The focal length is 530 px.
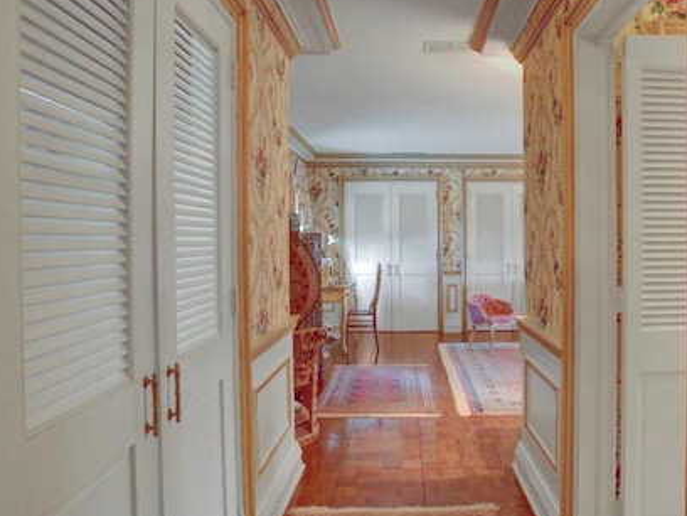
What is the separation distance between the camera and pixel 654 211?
188 centimetres

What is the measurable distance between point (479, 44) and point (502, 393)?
2.87 m

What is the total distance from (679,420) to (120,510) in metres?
1.91

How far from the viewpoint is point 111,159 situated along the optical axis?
49.4 inches

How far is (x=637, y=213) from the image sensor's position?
1883mm

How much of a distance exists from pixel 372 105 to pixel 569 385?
3270mm

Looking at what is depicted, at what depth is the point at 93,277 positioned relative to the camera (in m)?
1.18

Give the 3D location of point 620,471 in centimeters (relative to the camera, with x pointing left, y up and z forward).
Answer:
(-108, -84, 195)

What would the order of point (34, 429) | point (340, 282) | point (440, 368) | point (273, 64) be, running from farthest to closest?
point (340, 282) → point (440, 368) → point (273, 64) → point (34, 429)

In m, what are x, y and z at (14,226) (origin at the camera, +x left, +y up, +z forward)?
(0.52, 0.05, 0.94)

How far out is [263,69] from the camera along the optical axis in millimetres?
2469

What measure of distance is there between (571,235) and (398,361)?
4007 millimetres

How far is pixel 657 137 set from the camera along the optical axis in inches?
74.1

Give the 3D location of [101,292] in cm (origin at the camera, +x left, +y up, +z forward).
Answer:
(50, -7, 122)

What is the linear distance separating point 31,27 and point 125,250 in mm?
496

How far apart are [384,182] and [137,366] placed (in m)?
6.43

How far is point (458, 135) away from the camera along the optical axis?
594 cm

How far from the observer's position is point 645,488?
1925 millimetres

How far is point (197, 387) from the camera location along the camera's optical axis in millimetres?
1716

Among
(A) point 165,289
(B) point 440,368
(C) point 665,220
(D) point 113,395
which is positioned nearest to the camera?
(D) point 113,395

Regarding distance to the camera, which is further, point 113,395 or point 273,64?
point 273,64

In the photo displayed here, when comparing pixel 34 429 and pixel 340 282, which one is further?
pixel 340 282

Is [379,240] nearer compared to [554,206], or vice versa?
[554,206]
